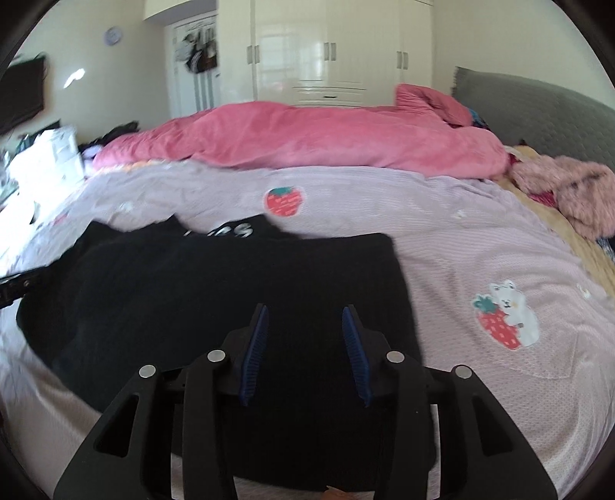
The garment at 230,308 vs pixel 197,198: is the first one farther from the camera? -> Nope
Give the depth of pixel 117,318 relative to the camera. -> Around 157 millimetres
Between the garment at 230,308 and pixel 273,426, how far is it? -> Around 98 millimetres
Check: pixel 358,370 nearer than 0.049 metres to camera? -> Nope
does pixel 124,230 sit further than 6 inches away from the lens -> Yep
